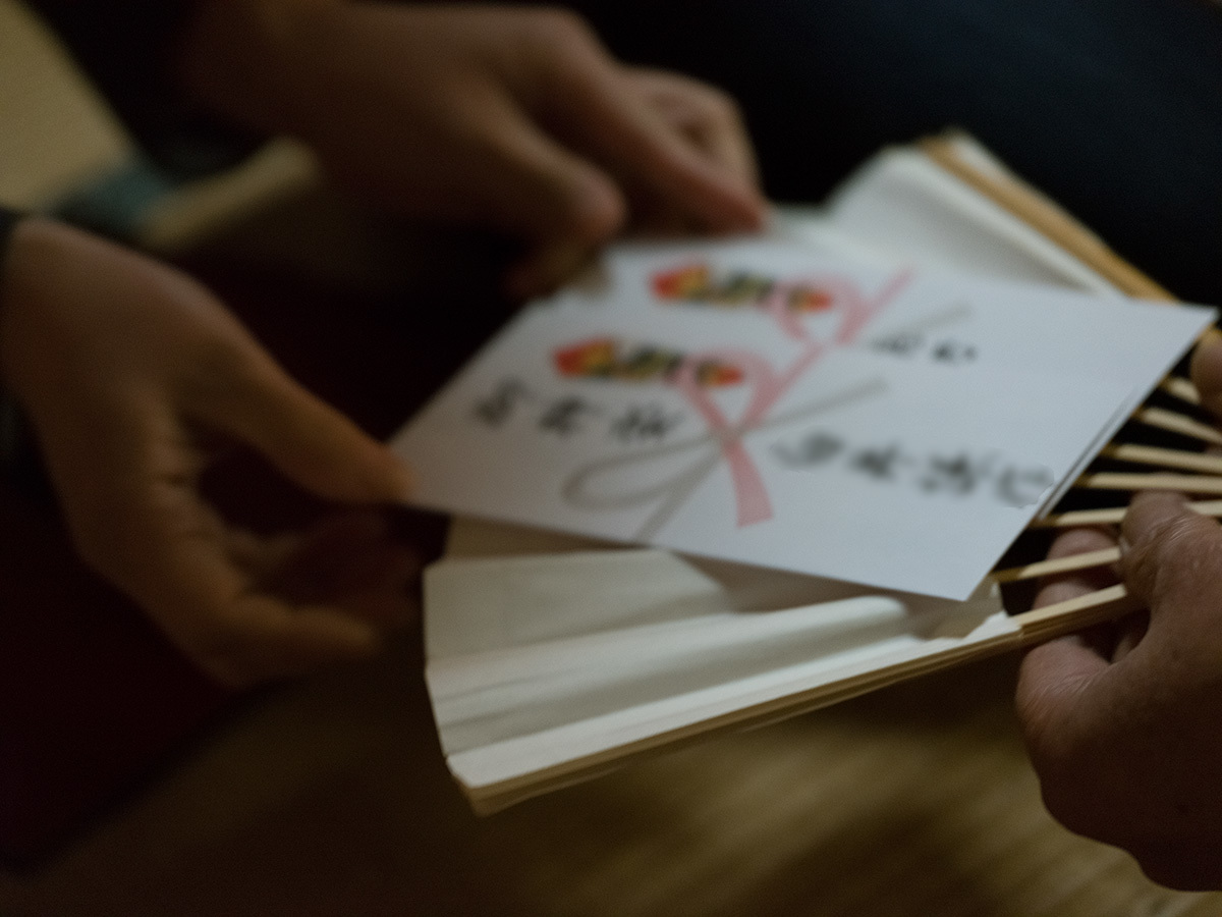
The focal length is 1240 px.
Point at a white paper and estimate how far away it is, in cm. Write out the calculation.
Pixel: (802, 414)
Opposite edges: (393, 444), (1169, 365)
Apparent size = sqrt((1169 - 393)^2 + (444 - 365)^2) = 780 px
Physical size ≈ 20.0 cm
Distance from the camera = focal length * physical size / apparent size = 1240 * 20.0 / 780 = 31.8 cm
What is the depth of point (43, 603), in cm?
32.6
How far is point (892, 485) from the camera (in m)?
0.291
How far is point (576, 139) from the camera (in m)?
0.418
